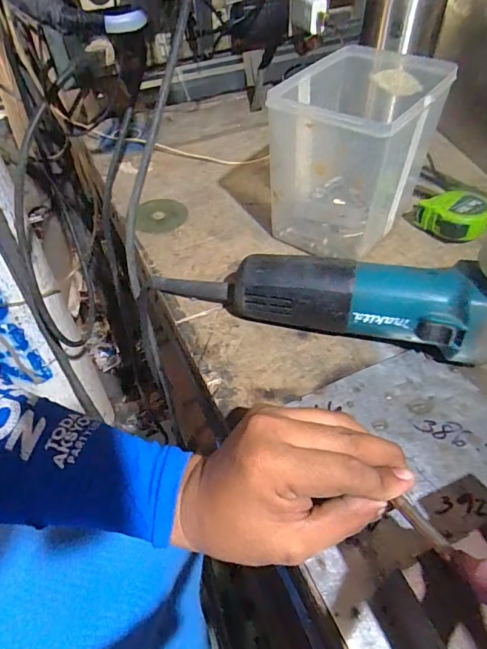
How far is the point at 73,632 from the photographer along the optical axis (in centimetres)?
38.1

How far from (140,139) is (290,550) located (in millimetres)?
604

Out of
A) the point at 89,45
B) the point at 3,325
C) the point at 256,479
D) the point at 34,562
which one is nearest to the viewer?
the point at 256,479

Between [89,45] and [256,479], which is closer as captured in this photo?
[256,479]

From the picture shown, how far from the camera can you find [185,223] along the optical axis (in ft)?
1.707

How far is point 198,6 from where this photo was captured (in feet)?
1.822

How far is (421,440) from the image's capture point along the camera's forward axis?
1.056 ft

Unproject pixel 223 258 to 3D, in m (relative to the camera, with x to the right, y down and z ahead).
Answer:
(-0.022, -0.072, 0.476)

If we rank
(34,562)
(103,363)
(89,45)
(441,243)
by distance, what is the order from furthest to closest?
(103,363), (89,45), (441,243), (34,562)

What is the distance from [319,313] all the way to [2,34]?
714mm

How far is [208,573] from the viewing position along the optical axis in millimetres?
944

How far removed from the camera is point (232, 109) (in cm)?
73.4

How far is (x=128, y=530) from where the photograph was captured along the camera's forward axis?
0.282 meters

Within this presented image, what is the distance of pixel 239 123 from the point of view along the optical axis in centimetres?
70.0

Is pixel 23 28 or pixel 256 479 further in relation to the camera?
pixel 23 28

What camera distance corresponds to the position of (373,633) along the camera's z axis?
246 mm

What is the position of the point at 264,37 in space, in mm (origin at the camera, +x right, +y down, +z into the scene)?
(31, -425, 639)

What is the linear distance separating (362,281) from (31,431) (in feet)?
0.888

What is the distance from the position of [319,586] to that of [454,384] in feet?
0.633

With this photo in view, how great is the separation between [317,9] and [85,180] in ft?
1.461

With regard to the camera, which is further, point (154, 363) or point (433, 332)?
point (154, 363)

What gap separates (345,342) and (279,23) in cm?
51.7

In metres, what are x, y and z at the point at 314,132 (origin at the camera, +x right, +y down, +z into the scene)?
(0.062, -0.170, 0.382)
